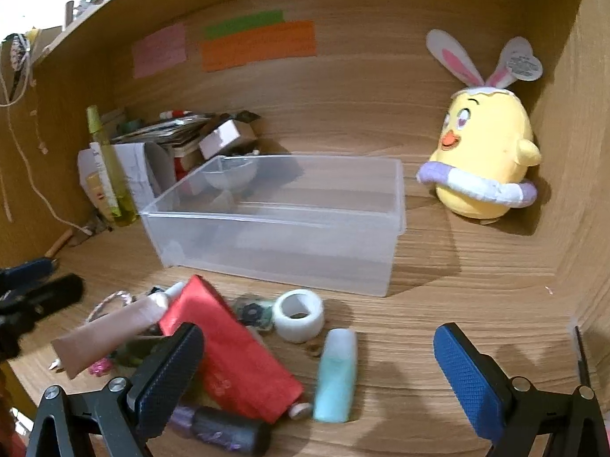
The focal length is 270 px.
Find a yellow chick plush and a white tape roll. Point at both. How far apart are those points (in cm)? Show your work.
Yellow chick plush: pixel (483, 156), depth: about 25.0 cm
White tape roll: pixel (306, 304), depth: about 21.6 cm
Offset in the image plane: about 24.3 cm
Depth offset = 25.0 - 21.6 = 3.4 cm
Distance = sqrt(offset in the image plane^2 + depth offset^2) = sqrt(24.3^2 + 3.4^2) = 24.5 cm
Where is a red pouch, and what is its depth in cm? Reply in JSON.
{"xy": [240, 374], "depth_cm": 16.4}
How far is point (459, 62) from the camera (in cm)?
27.6
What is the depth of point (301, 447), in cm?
13.8
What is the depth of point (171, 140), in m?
0.358
